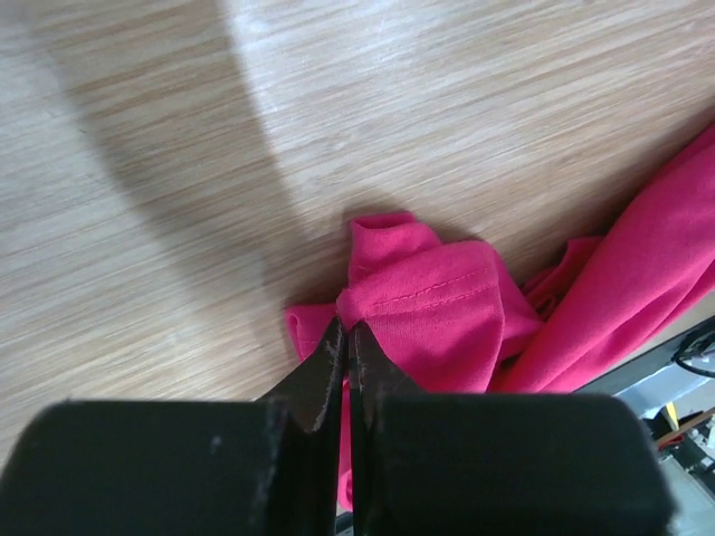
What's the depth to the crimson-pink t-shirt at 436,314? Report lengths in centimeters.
15.3 cm
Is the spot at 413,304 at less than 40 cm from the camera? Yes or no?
Yes
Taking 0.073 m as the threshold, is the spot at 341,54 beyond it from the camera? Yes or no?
Yes
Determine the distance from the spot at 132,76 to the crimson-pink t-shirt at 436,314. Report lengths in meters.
0.112 m
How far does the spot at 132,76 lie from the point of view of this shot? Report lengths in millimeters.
86 mm
